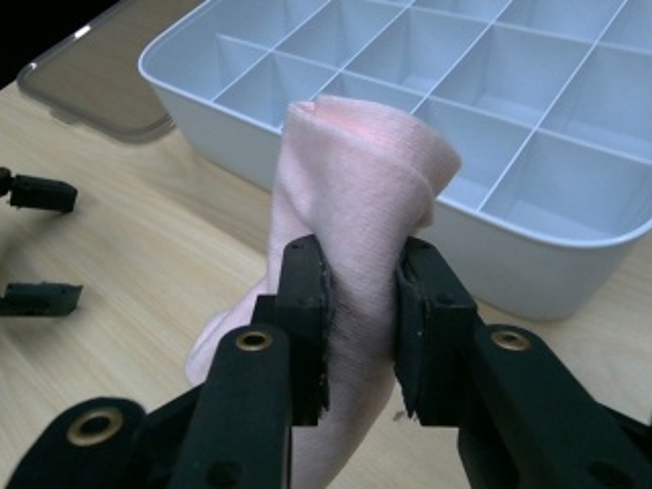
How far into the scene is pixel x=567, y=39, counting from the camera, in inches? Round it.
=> 10 in
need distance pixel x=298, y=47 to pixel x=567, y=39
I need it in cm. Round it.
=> 18 cm
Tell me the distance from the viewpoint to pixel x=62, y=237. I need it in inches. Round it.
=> 13 in
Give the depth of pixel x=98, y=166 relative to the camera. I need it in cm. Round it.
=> 36 cm
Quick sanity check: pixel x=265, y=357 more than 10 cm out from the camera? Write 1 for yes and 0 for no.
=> 0
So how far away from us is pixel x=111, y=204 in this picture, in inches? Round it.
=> 13 in
